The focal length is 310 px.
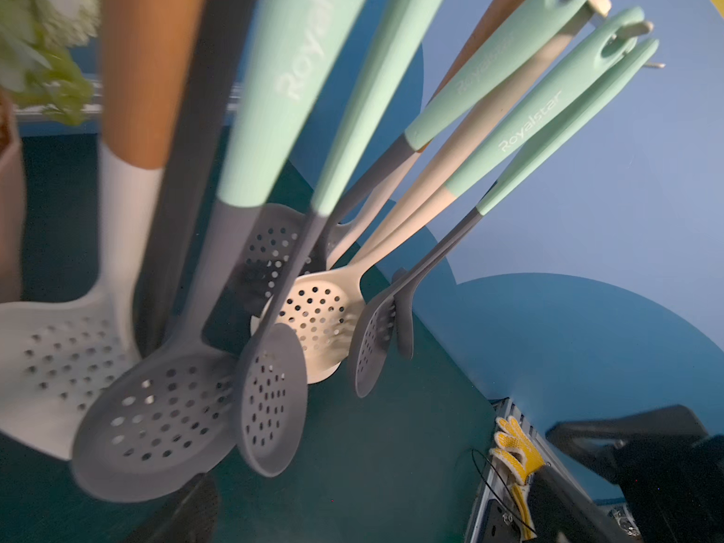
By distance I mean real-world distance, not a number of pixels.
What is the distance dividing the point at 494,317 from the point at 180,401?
53.3cm

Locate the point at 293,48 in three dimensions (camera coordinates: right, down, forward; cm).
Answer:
(-1.4, -4.3, 7.0)

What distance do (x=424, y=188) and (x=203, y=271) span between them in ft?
0.480

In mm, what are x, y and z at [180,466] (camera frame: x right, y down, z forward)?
(-116, 116, 195)

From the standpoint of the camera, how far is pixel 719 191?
37.1cm

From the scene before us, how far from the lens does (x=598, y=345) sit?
50.5 centimetres

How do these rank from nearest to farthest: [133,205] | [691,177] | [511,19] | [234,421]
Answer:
1. [133,205]
2. [511,19]
3. [234,421]
4. [691,177]

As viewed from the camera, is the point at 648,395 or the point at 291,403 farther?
the point at 648,395

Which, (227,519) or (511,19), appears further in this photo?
(227,519)

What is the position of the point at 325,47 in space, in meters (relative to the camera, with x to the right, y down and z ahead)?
(-0.008, -0.045, 0.072)

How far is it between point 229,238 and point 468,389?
22.82 inches

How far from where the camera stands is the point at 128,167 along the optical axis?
99mm

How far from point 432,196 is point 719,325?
50.8cm

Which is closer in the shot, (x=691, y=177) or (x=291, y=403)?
(x=291, y=403)

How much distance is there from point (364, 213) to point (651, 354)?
532 mm

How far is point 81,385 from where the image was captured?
18.3 centimetres

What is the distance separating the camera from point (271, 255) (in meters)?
0.299

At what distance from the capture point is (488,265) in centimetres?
55.1

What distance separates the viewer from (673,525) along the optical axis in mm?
173

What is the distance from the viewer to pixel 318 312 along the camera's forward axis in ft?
0.947

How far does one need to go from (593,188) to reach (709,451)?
0.355 metres

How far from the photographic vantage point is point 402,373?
50.4 cm

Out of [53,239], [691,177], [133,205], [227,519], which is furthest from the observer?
[691,177]
